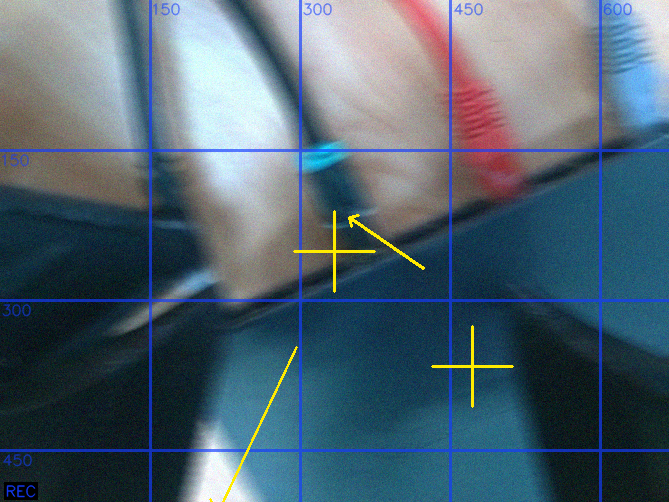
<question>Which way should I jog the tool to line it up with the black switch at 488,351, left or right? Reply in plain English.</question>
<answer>From what I can see, right.</answer>
